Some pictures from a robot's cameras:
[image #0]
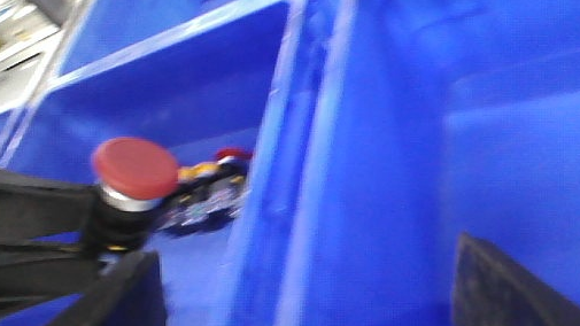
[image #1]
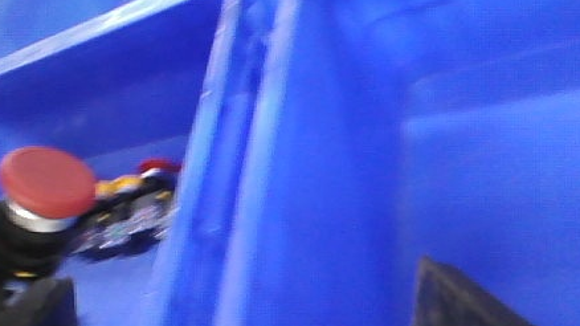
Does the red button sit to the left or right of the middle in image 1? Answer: left
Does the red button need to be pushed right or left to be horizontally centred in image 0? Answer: right
